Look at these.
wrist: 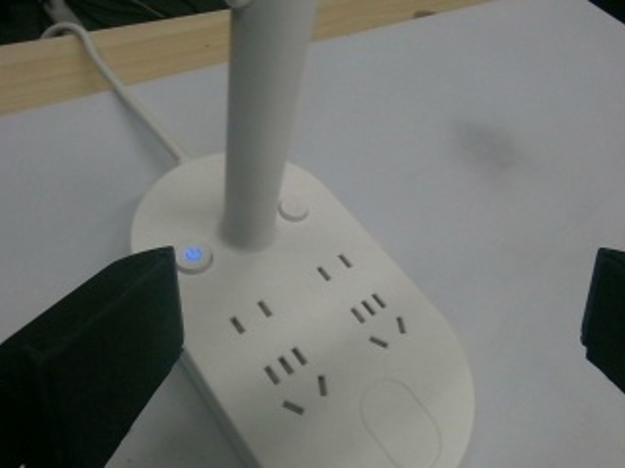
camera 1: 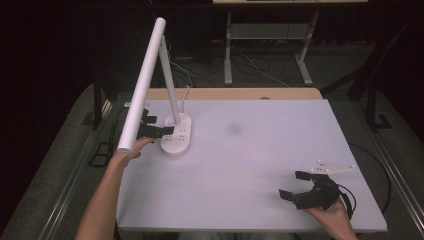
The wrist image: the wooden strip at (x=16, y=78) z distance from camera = 294 millimeters
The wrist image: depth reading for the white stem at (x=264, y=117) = 133 millimeters
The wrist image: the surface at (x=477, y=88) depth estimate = 357 millimeters
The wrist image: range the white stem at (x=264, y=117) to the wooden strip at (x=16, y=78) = 252 millimeters
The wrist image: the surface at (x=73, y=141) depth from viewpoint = 246 millimeters
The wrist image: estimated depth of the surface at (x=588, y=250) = 271 millimeters
